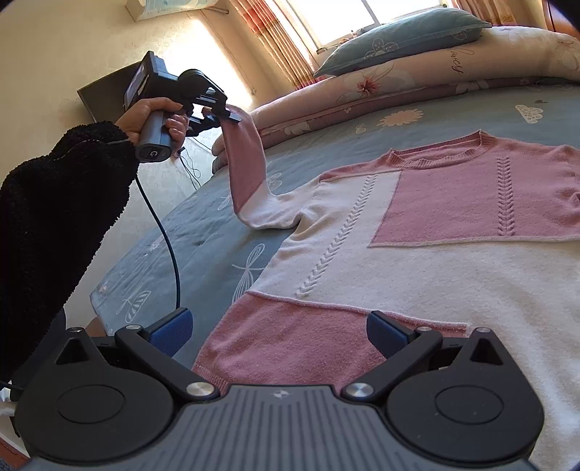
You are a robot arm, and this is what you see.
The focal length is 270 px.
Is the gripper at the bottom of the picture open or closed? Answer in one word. Open
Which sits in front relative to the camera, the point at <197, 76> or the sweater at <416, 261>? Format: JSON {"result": "sweater at <416, 261>"}
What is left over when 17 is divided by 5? a remainder of 2
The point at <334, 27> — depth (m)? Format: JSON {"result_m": 1.886}
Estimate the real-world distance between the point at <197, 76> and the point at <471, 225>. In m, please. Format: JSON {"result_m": 0.399}
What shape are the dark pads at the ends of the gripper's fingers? They are broad and rounded, each with an oval outline in the middle.
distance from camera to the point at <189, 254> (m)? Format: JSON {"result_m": 0.652}
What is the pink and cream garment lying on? a blue bedspread with flowers
